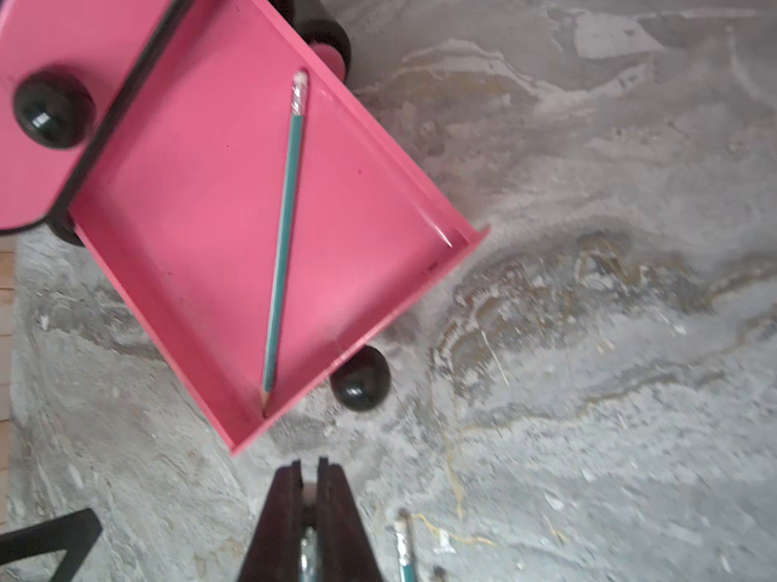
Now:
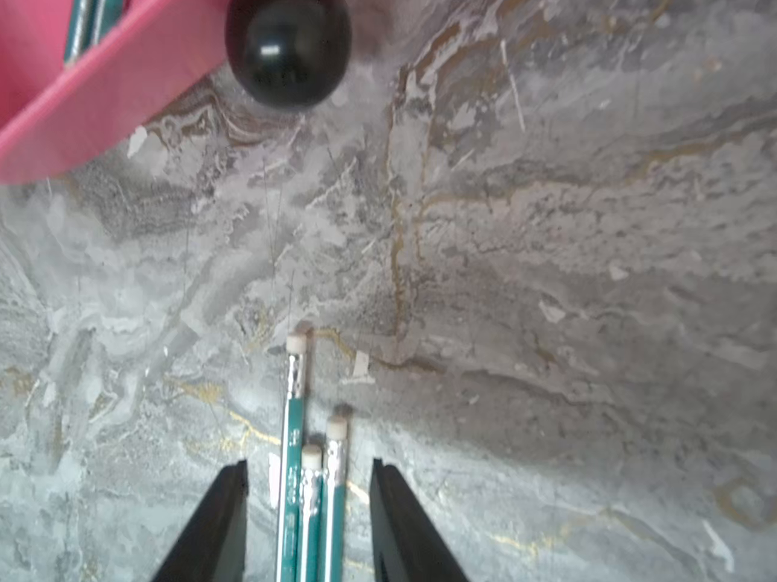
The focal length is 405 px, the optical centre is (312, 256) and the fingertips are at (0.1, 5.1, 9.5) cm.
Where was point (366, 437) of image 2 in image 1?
out of view
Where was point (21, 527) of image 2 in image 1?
out of view
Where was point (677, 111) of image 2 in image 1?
[595, 373]
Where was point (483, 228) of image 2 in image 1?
[498, 446]
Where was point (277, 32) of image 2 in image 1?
[355, 383]
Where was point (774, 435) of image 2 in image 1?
out of view
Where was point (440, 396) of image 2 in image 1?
[498, 561]
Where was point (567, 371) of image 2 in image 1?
[575, 545]
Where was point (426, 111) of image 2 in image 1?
[449, 373]
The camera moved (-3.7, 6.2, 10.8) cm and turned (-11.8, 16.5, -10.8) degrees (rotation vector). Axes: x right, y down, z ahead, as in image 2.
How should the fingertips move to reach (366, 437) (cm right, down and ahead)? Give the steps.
Same point in image 1: out of view, so can't triangulate
Depth by eye ≈ 13.7 cm
Right of the camera ≈ 1.8 cm
Down from the camera ≈ 5.7 cm
From the fingertips = (right, down, depth) − fingertips = (1.8, 5.7, 13.7) − (0.1, 5.1, 9.5) = (1.7, 0.6, 4.2) cm
Would the fingertips close on that exact spot? no
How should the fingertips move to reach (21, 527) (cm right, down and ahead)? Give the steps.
Same point in image 1: out of view, so can't triangulate
Depth by eye ≈ 18.9 cm
Right of the camera ≈ -13.6 cm
Down from the camera ≈ 11.9 cm
From the fingertips = (right, down, depth) − fingertips = (-13.6, 11.9, 18.9) − (0.1, 5.1, 9.5) = (-13.7, 6.8, 9.4) cm
Would the fingertips close on that exact spot? no
